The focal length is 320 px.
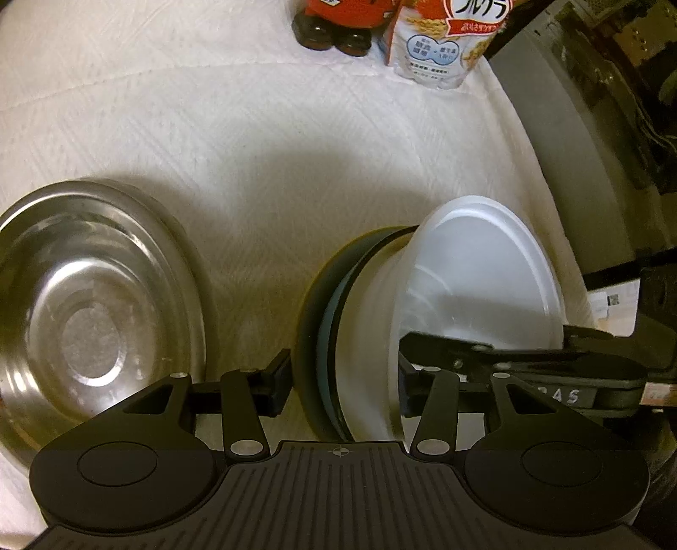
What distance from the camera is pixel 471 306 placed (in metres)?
0.20

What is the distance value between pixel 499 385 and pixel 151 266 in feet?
0.56

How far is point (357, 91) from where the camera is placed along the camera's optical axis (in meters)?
0.28

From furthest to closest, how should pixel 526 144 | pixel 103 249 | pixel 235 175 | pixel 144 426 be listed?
1. pixel 526 144
2. pixel 235 175
3. pixel 103 249
4. pixel 144 426

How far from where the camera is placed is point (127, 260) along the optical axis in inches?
6.29

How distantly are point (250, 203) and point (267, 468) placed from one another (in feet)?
0.64

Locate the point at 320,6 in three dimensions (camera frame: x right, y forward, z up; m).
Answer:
(-0.021, 0.221, 0.261)

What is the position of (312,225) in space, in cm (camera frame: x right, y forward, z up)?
(-2.2, 23.2, 3.9)

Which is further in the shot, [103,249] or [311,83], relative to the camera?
[311,83]

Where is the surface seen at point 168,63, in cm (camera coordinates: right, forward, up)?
(-15.5, 20.2, 19.3)

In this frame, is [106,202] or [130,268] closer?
[106,202]

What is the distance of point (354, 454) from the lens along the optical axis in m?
0.06

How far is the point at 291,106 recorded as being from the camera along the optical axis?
24.5 cm

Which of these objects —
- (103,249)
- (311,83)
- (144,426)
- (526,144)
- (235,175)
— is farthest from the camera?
(526,144)

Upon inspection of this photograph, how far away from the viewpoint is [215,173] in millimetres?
210

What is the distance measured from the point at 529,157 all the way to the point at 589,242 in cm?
12.5

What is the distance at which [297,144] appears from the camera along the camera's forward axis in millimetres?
240

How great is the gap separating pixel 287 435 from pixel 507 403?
15.9 cm

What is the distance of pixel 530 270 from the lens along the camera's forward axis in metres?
0.16

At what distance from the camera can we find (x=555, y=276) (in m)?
0.31

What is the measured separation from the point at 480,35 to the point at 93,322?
444 mm

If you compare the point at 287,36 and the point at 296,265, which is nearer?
the point at 296,265

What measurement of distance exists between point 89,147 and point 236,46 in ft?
0.55
